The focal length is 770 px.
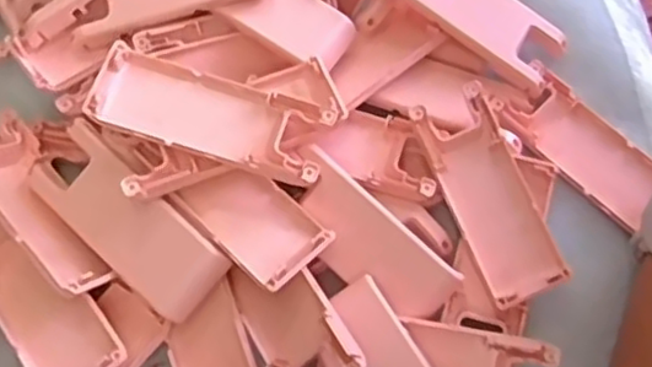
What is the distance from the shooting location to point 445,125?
0.385m

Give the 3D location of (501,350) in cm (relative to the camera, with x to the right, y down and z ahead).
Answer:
(7.8, 7.4, 33.9)

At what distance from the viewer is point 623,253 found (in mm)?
371

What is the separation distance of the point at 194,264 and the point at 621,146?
221 millimetres

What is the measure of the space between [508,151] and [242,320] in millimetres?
152

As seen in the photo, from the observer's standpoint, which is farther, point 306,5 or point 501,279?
point 306,5

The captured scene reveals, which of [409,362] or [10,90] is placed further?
[10,90]

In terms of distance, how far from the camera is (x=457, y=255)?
0.370 meters

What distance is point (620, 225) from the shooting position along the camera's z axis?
1.220ft

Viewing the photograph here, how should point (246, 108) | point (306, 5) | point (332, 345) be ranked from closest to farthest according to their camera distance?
point (332, 345), point (246, 108), point (306, 5)

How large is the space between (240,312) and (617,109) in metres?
0.219

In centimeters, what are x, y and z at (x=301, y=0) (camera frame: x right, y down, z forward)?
(-1.2, -9.3, 39.2)

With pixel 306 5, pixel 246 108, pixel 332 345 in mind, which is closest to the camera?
pixel 332 345

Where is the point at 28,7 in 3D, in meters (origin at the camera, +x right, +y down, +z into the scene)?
(-0.151, -0.090, 0.406)

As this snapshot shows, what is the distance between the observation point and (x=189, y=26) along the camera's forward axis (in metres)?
0.386

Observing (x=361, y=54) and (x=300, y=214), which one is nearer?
(x=300, y=214)

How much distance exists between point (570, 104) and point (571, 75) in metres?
0.021

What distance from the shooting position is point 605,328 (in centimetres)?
36.2

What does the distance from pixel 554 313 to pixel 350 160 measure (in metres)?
0.124

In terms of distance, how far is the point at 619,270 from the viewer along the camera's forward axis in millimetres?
369

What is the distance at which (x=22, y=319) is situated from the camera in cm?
35.8

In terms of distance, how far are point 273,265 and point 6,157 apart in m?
0.138

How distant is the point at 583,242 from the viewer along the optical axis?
1.235 feet
